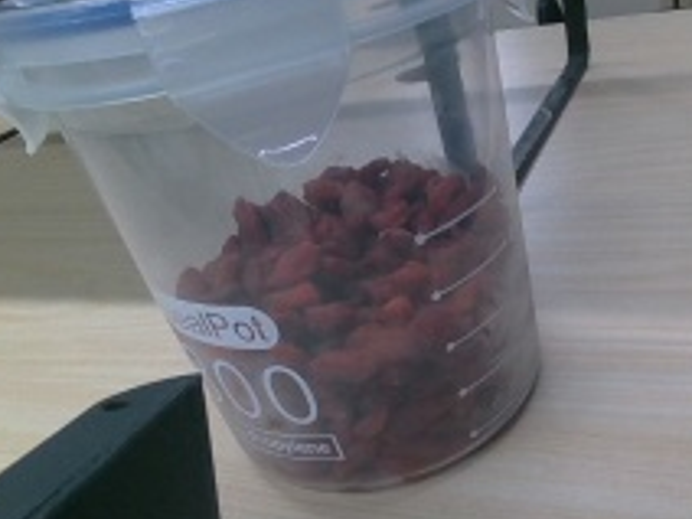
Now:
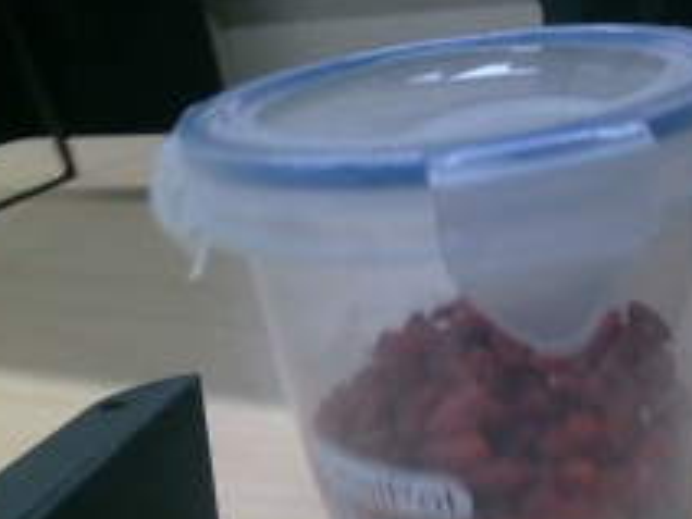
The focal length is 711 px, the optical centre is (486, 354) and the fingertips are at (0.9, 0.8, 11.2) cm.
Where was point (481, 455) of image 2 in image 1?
[311, 298]
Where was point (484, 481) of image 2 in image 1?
[310, 319]
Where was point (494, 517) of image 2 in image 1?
[318, 349]
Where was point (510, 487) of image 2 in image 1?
[334, 324]
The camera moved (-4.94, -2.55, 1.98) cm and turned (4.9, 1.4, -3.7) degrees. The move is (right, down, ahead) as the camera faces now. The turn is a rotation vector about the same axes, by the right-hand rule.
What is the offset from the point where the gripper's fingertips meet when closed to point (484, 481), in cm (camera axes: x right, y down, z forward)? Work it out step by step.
Same point in image 1: (310, 319)
Lens distortion: small
With the camera's turn undone = (310, 319) rotated by (-4.9, -1.4, 3.7) degrees = (292, 368)
Disparity in x = 292 - 484 = -192 px
Pixels from centre = 292 - 486 = -194 px
Depth = (focal length · move right - pixels from centre · move ahead) / disparity = (711 · (-4.94) - (-194) · 1.98) / (-192) = (-3512.34 - (-384.12)) / (-192) = -3128.22 / (-192) = 16.3 cm
Right of the camera = (x - centre x) · depth / focal length = (484 - 486) · 16.3 / 711 = 0.0 cm
Down from the camera = (y - centre y) · depth / focal length = (481 - 354) · 16.3 / 711 = 2.9 cm
Offset = (right, down, depth) - fingertips = (0.0, 2.9, 16.3) - (0.9, 0.8, 11.2) = (-0.9, 2.1, 5.1) cm
Would the fingertips close on that exact spot? no
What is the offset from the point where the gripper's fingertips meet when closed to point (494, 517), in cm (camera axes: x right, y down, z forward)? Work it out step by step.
Same point in image 1: (318, 349)
Lens distortion: small
With the camera's turn undone = (318, 349) rotated by (-4.9, -1.4, 3.7) degrees = (298, 399)
Disparity in x = 298 - 494 = -196 px
Pixels from centre = 298 - 486 = -188 px
Depth = (focal length · move right - pixels from centre · move ahead) / disparity = (711 · (-4.94) - (-188) · 1.98) / (-196) = (-3512.34 - (-372.24)) / (-196) = -3140.1 / (-196) = 16.0 cm
Right of the camera = (x - centre x) · depth / focal length = (494 - 486) · 16.0 / 711 = 0.2 cm
Down from the camera = (y - centre y) · depth / focal length = (517 - 354) · 16.0 / 711 = 3.7 cm
Offset = (right, down, depth) - fingertips = (0.2, 3.7, 16.0) - (0.9, 0.8, 11.2) = (-0.7, 2.9, 4.8) cm
Would the fingertips close on that exact spot? no
